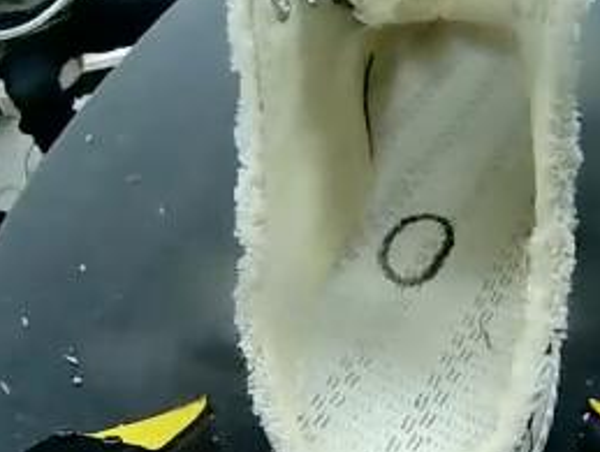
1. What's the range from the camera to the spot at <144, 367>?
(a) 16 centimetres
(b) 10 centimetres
(a)
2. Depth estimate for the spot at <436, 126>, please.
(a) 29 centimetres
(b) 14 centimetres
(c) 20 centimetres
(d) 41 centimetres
(c)
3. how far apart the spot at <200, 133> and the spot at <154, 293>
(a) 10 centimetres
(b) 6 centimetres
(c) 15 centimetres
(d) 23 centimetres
(a)
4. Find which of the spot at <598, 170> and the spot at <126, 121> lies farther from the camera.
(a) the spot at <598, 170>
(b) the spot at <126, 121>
(b)
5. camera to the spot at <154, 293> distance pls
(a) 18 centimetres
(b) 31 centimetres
(a)
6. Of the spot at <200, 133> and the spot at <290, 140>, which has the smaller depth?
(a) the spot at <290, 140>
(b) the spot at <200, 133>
(a)
